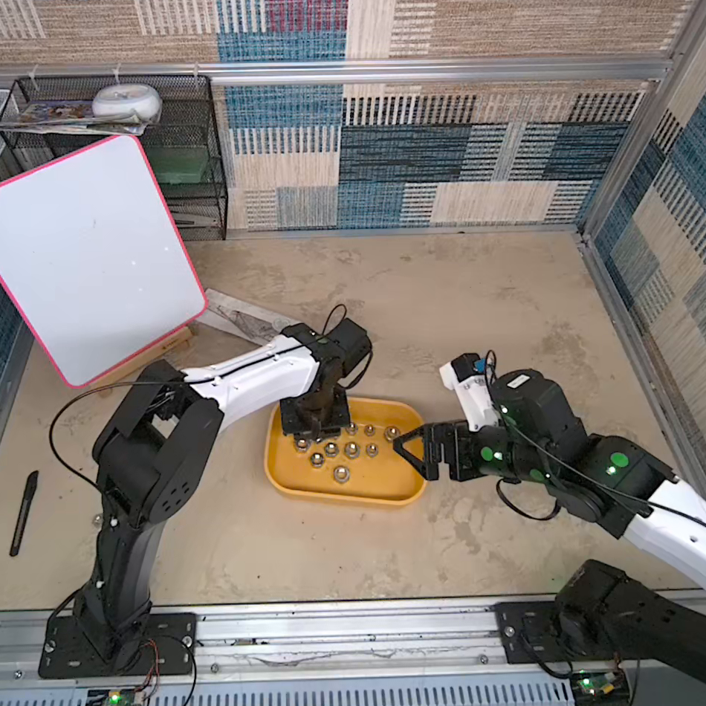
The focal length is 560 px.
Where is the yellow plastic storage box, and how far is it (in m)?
(360, 464), 0.905 m
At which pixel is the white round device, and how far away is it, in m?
(141, 104), 0.895 m
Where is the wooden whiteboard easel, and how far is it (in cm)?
(185, 336), 100.7 cm
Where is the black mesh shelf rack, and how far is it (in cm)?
(47, 125), 80.7 cm
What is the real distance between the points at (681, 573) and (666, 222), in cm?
70.8
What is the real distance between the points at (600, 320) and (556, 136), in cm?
36.6
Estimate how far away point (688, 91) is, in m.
0.950
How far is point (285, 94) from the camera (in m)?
1.016
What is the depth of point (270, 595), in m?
0.794
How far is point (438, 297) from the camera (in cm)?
113.0
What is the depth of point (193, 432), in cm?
50.9
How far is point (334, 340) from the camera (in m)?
0.773
